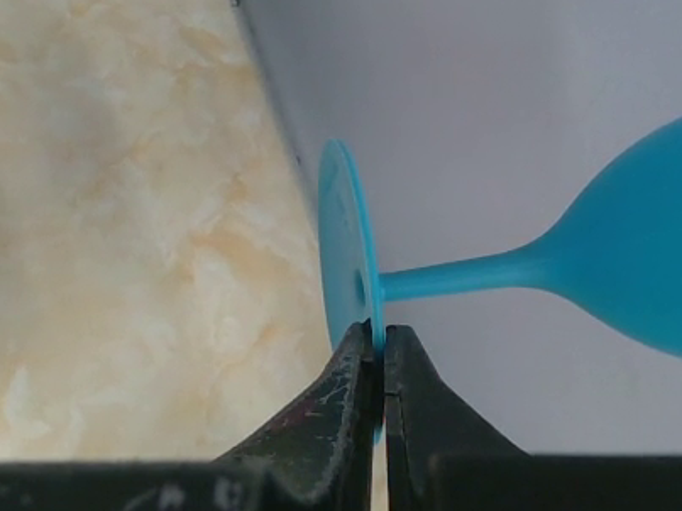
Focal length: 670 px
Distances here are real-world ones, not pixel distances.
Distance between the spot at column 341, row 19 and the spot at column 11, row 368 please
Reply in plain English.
The 3D distance between the spot at column 341, row 19 and the spot at column 11, row 368 comes to 25.5 cm.

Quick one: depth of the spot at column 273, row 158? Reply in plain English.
The camera is separated from the spot at column 273, row 158 by 36.2 cm.

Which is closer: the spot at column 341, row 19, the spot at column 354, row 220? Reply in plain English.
In the depth comparison of the spot at column 341, row 19 and the spot at column 354, row 220, the closer one is the spot at column 354, row 220.

